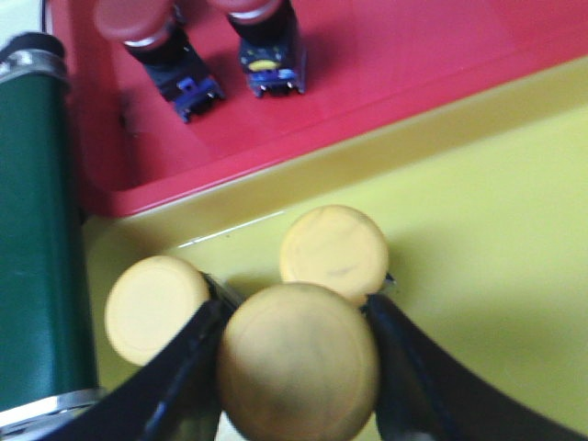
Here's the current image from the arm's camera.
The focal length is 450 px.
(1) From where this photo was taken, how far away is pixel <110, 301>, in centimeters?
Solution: 16.5 cm
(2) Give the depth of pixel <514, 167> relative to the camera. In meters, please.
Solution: 0.231 m
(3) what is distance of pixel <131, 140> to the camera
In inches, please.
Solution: 11.0 in
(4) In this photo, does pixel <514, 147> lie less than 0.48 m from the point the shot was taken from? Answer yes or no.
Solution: Yes
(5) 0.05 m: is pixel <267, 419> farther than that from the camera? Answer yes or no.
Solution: Yes
